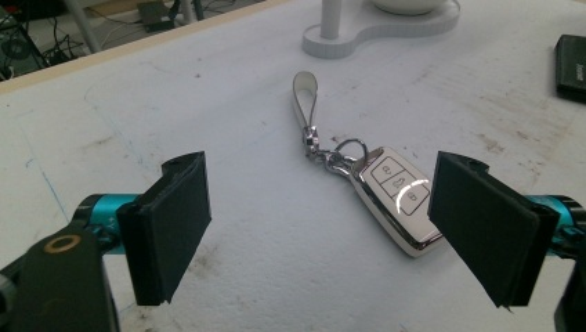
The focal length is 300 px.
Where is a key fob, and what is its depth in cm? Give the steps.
Location: (391, 186)
Endpoints: (368, 154), (436, 245)
Size in pixels = sqrt((436 - 368)^2 + (245 - 154)^2) = 114 px
Real size ≈ 6.4 cm
Depth = focal length * real size / size in pixels = 300 * 6.4 / 114 = 16.8 cm
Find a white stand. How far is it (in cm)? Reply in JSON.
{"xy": [362, 24], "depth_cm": 34.1}
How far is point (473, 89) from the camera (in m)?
0.275
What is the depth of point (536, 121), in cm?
24.1
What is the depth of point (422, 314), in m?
0.135
